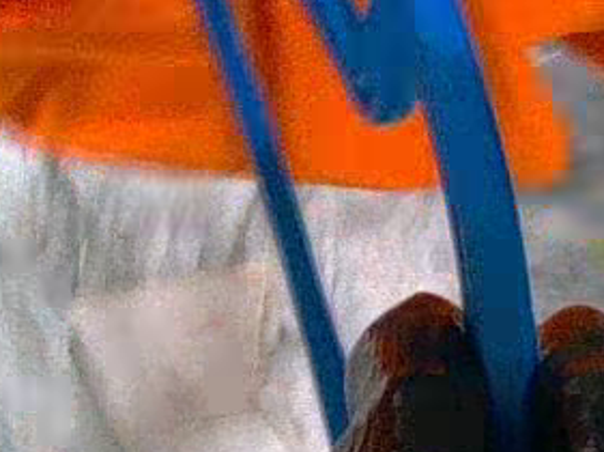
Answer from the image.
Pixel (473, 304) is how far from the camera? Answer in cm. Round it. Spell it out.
Eight centimetres
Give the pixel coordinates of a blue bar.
(456, 149)
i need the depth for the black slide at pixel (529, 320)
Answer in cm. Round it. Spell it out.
Not in this picture
